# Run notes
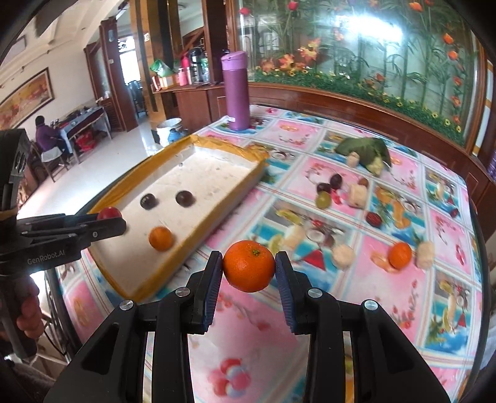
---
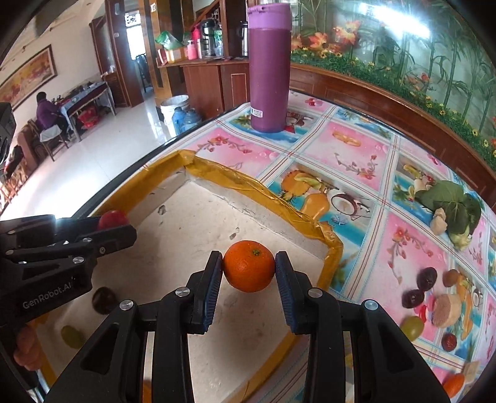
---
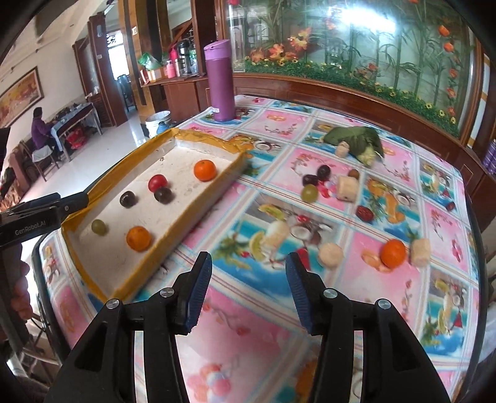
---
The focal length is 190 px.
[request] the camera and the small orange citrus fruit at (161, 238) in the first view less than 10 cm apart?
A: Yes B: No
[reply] B
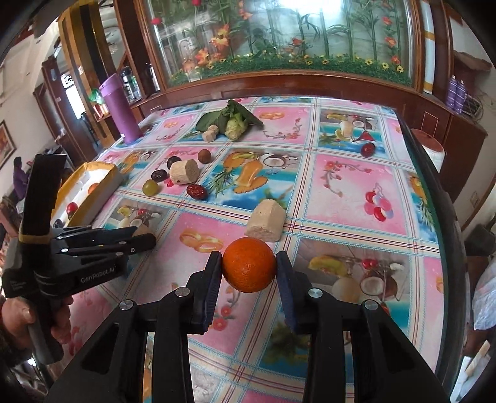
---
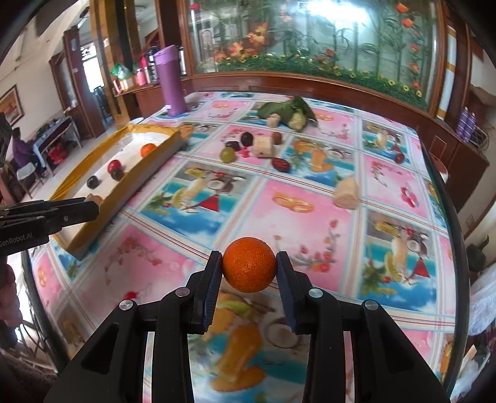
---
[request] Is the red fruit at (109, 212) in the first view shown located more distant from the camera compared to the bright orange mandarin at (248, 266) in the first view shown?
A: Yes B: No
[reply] A
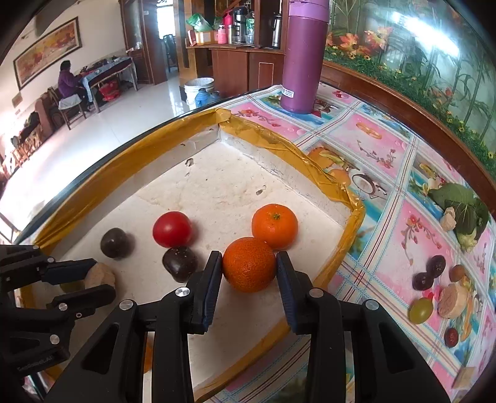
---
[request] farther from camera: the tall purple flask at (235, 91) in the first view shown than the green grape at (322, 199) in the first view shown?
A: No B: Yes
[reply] B
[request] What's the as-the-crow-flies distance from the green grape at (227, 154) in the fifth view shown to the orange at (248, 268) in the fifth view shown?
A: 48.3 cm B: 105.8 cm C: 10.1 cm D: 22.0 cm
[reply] D
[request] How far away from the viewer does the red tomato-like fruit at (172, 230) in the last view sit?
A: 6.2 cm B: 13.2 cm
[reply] B
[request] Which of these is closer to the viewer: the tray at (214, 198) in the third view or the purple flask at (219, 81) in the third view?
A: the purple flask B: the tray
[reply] B
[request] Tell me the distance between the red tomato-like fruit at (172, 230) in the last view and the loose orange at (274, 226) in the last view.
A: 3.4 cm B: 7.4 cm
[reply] B
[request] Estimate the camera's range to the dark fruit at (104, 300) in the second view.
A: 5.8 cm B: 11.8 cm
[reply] B
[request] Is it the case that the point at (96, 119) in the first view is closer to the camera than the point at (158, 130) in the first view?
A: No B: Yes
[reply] A
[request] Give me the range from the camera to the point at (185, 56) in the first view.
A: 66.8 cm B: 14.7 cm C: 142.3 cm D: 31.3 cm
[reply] C
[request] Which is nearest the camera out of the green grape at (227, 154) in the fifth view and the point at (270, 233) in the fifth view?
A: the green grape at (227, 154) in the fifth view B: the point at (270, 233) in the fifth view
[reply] B
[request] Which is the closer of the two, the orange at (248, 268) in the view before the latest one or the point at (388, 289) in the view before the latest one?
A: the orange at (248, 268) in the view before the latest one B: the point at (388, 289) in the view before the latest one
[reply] A
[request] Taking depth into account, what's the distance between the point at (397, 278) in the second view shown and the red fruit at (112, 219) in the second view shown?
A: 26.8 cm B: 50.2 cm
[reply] A
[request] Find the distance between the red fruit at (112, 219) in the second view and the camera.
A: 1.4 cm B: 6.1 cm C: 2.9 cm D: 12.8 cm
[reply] D
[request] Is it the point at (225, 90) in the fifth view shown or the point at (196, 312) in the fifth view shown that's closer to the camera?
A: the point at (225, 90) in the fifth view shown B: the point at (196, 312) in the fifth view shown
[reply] B
